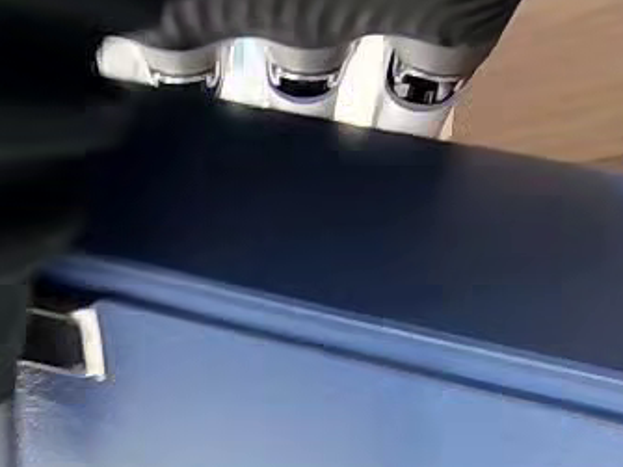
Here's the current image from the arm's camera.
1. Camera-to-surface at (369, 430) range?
0.087m.
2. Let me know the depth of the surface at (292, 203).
0.089m.
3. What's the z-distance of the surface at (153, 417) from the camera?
0.090m.
